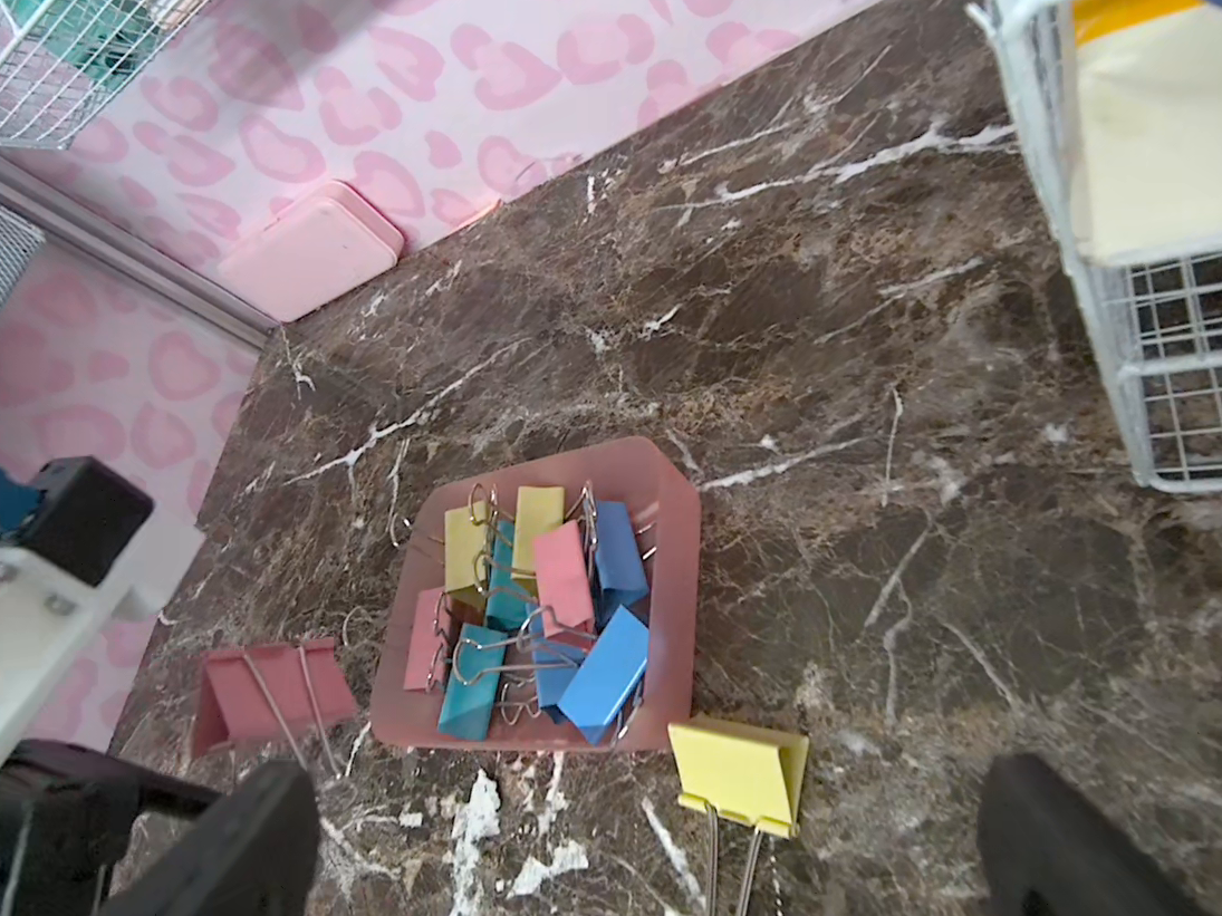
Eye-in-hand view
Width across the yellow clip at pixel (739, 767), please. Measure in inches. approx. 2.0 in
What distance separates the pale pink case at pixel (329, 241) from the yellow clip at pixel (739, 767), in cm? approx. 58.9 cm
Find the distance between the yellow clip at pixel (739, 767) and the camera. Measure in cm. approx. 28.6 cm
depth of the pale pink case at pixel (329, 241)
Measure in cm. approx. 70.3 cm
